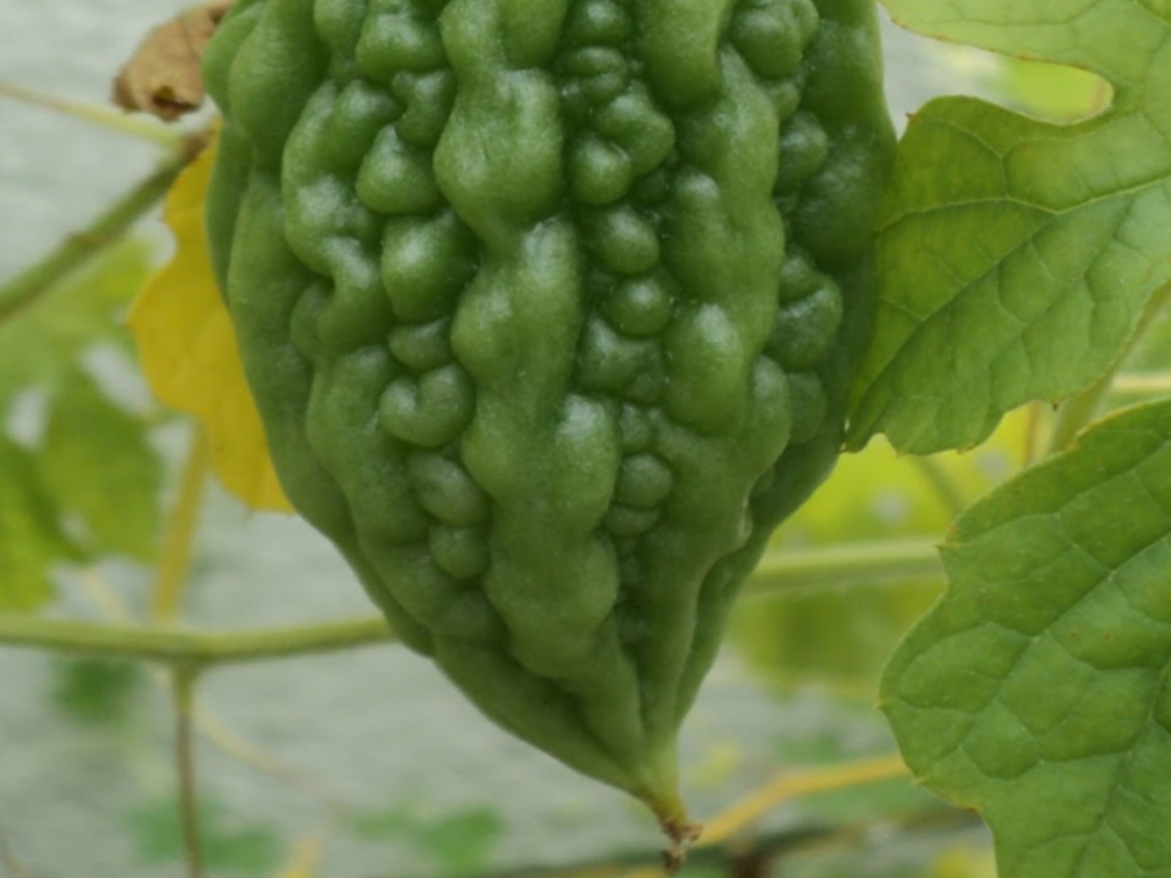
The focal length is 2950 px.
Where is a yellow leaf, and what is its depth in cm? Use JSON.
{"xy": [201, 349], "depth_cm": 30.5}
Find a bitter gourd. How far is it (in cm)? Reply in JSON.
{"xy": [553, 229], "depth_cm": 25.6}
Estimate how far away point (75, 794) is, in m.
0.485
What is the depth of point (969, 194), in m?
0.265
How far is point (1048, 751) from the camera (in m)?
0.261
